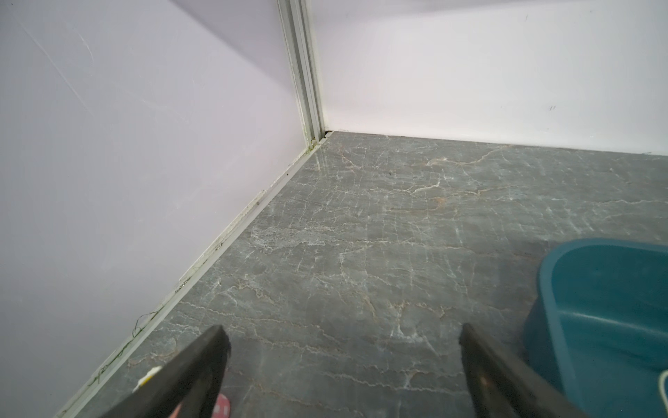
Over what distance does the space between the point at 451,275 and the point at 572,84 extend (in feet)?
1.06

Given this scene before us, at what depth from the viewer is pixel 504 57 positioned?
0.34 metres

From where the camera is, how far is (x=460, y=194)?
11.57 inches

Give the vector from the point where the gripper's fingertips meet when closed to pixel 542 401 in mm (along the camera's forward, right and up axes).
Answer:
(-35, 52, 5)

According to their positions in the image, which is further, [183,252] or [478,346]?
[183,252]

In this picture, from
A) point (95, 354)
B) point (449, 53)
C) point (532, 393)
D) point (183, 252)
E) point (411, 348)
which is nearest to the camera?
point (532, 393)

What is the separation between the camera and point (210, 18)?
0.28 meters

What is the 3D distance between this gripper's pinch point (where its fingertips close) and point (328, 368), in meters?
0.10

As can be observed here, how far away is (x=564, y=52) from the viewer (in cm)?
30.8

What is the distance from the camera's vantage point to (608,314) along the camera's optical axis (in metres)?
0.17

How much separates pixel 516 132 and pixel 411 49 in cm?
20.9

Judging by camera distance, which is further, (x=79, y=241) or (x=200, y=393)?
(x=79, y=241)

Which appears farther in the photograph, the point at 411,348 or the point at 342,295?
the point at 342,295

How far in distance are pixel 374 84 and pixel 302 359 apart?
41.1 cm

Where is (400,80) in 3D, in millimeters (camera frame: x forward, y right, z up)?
(404, 107, 202)

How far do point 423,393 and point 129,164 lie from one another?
315 millimetres

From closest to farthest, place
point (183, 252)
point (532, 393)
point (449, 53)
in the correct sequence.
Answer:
point (532, 393), point (183, 252), point (449, 53)

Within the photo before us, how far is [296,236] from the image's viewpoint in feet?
0.91

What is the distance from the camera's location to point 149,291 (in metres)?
0.27

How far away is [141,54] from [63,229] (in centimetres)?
16.3

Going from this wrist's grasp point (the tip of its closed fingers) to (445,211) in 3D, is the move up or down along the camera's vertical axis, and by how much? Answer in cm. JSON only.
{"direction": "up", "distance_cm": 4.4}

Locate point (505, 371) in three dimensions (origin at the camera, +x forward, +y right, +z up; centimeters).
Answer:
(7.0, 4.9, -4.6)

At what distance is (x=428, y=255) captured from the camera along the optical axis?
236 mm

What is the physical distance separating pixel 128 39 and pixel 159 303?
26.4 centimetres

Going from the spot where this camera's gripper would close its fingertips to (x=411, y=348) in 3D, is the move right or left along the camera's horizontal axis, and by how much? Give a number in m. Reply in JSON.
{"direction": "right", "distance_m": 0.056}

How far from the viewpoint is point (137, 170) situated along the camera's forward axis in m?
0.24

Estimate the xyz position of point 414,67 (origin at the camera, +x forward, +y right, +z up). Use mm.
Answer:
(386, 125, 212)
